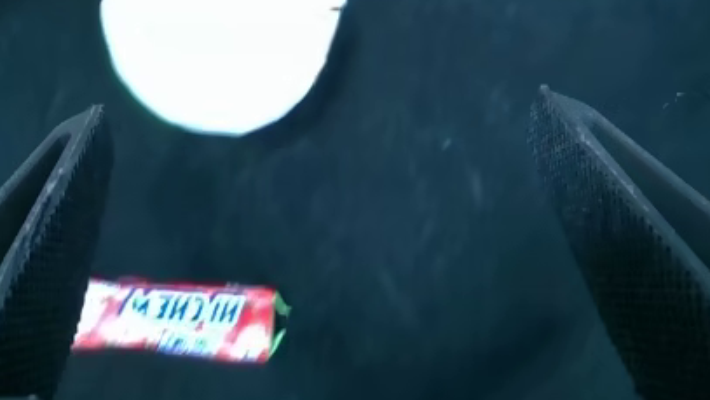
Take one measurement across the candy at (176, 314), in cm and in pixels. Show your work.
Real size ≈ 2.8 cm
Endpoints: (174, 353), (178, 284)
Size in the image = √((178 - 174)² + (353 - 284)²) = 69 px
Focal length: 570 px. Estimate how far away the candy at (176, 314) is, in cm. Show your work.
Depth = focal length · real size / size in the image = 570 · 2.8 / 69 = 23.1 cm
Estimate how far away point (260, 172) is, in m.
0.269
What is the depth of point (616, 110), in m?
0.303
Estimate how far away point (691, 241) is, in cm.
8.0
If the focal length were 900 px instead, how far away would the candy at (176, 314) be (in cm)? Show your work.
Depth = focal length · real size / size in the image = 900 · 2.8 / 69 = 36.5 cm
